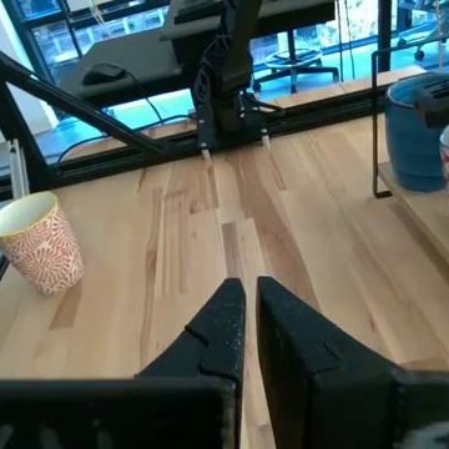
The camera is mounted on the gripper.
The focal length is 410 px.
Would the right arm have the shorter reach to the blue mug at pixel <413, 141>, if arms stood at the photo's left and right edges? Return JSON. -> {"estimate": "yes"}
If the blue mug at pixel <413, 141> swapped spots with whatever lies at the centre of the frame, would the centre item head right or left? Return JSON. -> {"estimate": "right"}
